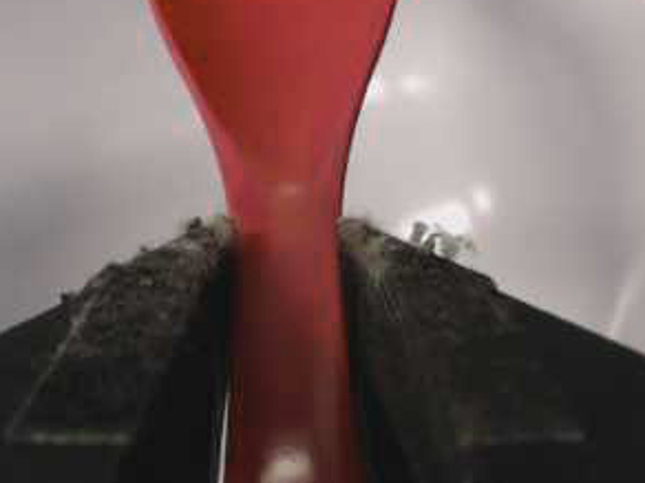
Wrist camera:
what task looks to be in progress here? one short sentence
The gripper seems to be holding or picking up a red spoon-like utensil.

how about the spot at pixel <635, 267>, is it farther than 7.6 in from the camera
yes

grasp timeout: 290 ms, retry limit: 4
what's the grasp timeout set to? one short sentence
The grasp timeout is set to 290 ms.

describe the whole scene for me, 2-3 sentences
A red, spoon-like utensil runs down the middle of the view, widening toward the top edge. Two dark gripper fingers with worn, fraying tips sit on either side of it. Behind them is a pale, glossy surface with bright reflections.

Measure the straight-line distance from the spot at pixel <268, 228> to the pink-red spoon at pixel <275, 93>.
roughly 0.7 in

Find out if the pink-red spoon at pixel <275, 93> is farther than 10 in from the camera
no

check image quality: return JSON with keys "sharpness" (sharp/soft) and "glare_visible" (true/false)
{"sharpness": "soft", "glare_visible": true}

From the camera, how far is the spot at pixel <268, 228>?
roughly 6.5 in

